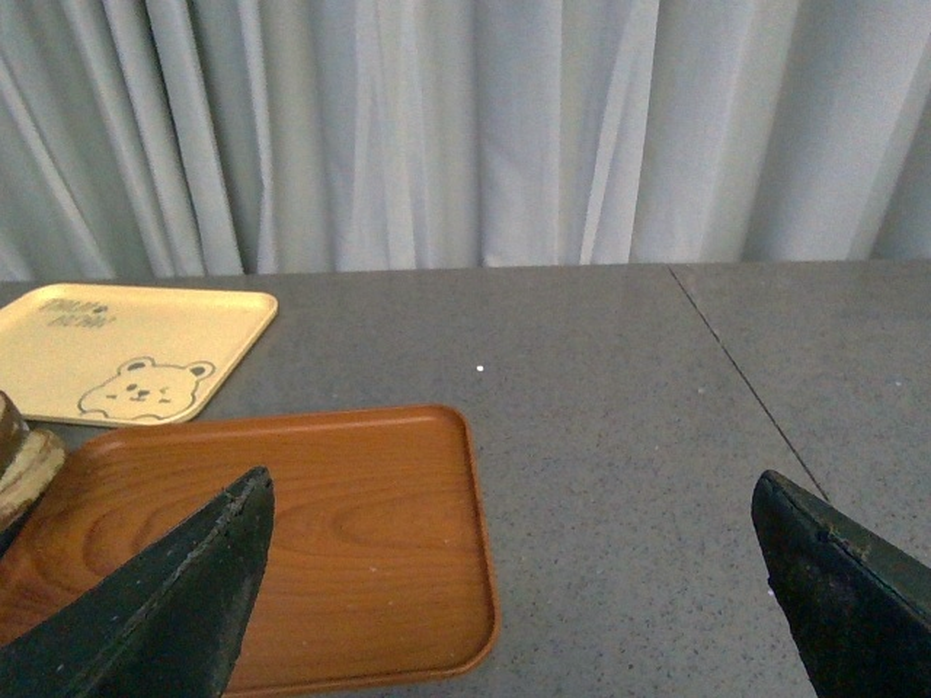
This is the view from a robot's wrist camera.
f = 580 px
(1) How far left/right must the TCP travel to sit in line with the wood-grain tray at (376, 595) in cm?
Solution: Left: 6.2 centimeters.
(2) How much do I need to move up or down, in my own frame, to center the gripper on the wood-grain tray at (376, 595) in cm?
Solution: Down: 22.5 centimeters.
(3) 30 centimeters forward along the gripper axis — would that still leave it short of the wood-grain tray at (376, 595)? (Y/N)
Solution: N.
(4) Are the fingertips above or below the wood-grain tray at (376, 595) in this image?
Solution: Above.
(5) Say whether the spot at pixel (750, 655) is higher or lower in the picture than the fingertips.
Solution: Lower.
